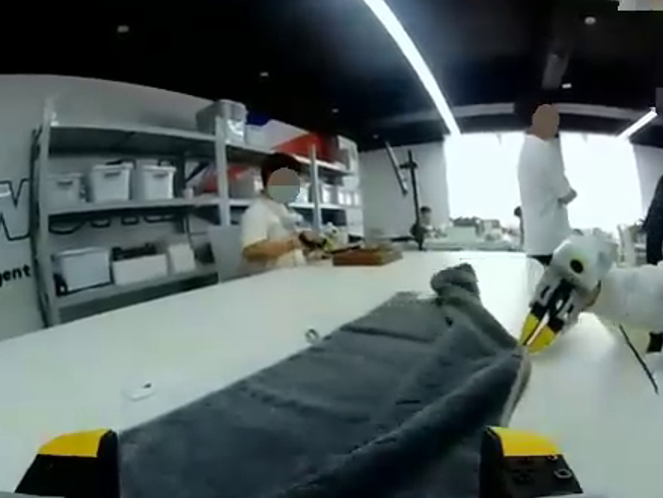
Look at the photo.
**Question:** Which is further into the scene, the spot at <300, 47> or the spot at <125, 488>?
**Answer:** The spot at <300, 47>.

**Question:** Which one's nearer, the spot at <335, 65> or the spot at <348, 269>?
**Answer:** The spot at <348, 269>.

**Question:** I want to know how far the spot at <53, 243> is from the camera. Write numbers in words.
**Answer:** One hundred seventy-four centimetres.

**Question:** depth from camera for the spot at <205, 260>
Write numbers in words.
**Answer:** Two hundred eighty-four centimetres.

**Question:** Please tell me the depth of the spot at <309, 396> as seen from the camera. Write numbers in words.
**Answer:** Twenty-nine centimetres.

**Question:** Please determine how far apart the spot at <348, 269> and the spot at <335, 65> are. Write numbers in words.
**Answer:** Three hundred twelve centimetres.

